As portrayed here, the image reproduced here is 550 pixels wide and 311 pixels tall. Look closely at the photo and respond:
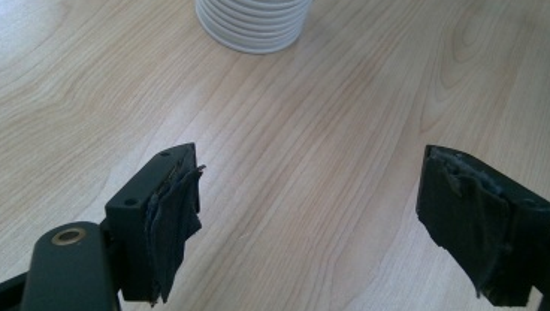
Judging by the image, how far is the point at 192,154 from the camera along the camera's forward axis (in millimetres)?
98

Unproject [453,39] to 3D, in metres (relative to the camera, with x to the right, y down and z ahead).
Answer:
(0.138, -0.090, 0.251)

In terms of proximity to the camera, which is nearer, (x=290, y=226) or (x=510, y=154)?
(x=290, y=226)

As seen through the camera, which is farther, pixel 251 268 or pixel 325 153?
pixel 325 153

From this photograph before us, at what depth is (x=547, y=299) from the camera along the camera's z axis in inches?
2.54

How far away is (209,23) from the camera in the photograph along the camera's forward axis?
0.644 feet

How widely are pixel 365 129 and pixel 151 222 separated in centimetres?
15.9

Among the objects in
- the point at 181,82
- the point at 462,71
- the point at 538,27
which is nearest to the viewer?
the point at 181,82

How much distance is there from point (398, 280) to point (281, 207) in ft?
0.238

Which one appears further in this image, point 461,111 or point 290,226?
point 461,111

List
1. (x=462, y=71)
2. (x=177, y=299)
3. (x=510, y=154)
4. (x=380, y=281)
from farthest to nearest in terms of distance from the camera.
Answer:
(x=462, y=71), (x=510, y=154), (x=380, y=281), (x=177, y=299)

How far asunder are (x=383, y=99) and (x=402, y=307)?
0.125 meters

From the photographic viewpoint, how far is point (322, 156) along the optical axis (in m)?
0.189

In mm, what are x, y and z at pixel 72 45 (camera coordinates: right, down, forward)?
(-115, -62, 184)

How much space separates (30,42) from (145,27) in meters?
0.061

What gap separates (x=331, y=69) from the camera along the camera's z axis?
21.4 centimetres

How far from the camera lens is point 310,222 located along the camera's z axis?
17.2 centimetres

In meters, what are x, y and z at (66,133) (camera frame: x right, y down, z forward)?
(-0.106, -0.011, 0.164)

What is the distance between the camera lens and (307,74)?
20.9 centimetres

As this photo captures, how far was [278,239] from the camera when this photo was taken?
0.165 metres

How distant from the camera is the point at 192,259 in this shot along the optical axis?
0.153 metres

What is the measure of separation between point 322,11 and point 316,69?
5.3 cm

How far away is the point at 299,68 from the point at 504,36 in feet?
0.611
